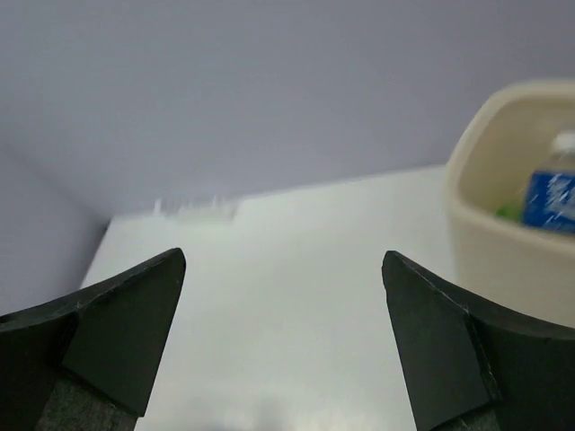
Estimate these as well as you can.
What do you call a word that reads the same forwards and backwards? A palindrome
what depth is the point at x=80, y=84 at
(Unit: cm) 60.4
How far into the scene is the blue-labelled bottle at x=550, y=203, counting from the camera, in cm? 43.1
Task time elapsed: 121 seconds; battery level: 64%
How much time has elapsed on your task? 121 seconds have elapsed on the task.
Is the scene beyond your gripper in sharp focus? No, everything beyond the gripper looks blurry.
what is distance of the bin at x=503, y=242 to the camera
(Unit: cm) 31.1
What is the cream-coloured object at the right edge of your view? A bin
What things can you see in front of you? I can see my two black gripper fingers, a white surface, a grey wall, a cream bin with blue and green items in it, and a small pale object at the back.
